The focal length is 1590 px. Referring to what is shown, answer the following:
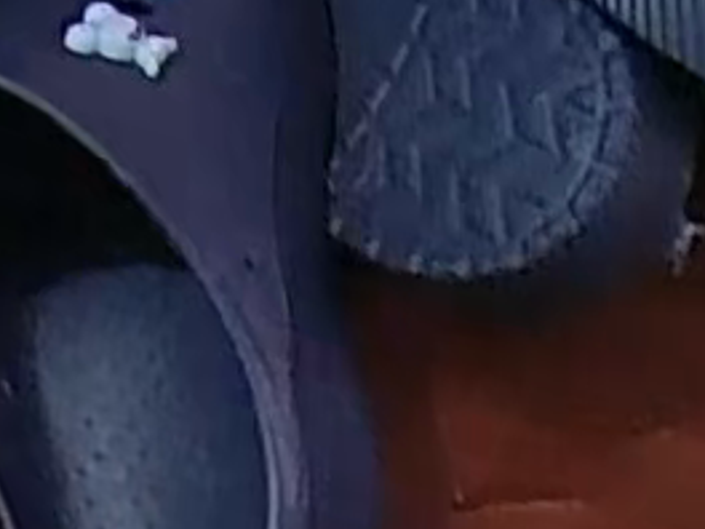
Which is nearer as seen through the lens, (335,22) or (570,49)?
(570,49)

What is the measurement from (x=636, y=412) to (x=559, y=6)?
12.4cm

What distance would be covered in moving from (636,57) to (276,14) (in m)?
0.121

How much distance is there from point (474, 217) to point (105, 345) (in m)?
0.113

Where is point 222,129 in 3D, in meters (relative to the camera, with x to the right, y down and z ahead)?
(-0.034, -0.036, 0.426)

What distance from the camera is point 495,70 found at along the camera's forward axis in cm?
41.8

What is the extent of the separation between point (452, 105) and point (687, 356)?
10.8 centimetres

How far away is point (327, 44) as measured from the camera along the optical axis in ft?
1.519

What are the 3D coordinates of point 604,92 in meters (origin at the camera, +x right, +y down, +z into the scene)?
(0.062, -0.043, 0.387)

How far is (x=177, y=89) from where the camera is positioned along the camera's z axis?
1.388ft

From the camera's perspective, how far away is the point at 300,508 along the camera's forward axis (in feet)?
1.255

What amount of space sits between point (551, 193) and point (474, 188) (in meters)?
0.026

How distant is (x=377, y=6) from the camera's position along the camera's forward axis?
0.459 m

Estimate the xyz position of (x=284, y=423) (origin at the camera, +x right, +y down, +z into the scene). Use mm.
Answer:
(-16, 38, 388)

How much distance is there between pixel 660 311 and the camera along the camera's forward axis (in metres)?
0.472

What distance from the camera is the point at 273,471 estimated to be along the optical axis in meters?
0.386

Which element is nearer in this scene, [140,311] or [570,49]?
[570,49]

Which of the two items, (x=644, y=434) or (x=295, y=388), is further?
(x=644, y=434)

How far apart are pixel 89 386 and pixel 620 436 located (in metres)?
0.151

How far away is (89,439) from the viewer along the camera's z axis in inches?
17.40

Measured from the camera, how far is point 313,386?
0.395m
